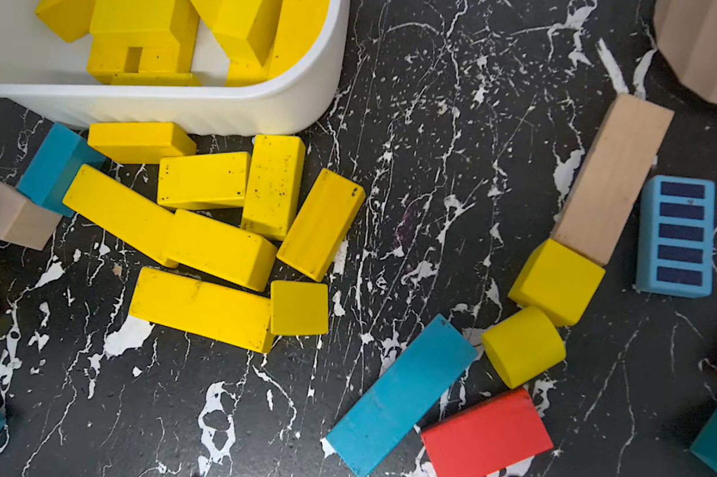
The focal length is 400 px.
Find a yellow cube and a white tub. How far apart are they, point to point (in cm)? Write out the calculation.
Yellow cube: at (558, 282), depth ~ 19.7 cm
White tub: at (3, 52), depth ~ 25.7 cm
Difference in the image plane ~ 35.7 cm
Depth difference = 25.7 - 19.7 = 6.0 cm
Distance = sqrt(difference in the image plane**2 + depth difference**2) = sqrt(35.7**2 + 6.0**2) = 36.2 cm
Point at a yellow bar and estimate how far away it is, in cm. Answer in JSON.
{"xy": [208, 309], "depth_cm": 23.8}
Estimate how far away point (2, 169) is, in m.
0.296
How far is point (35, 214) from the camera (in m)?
0.264
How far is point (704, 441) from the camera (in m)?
0.197
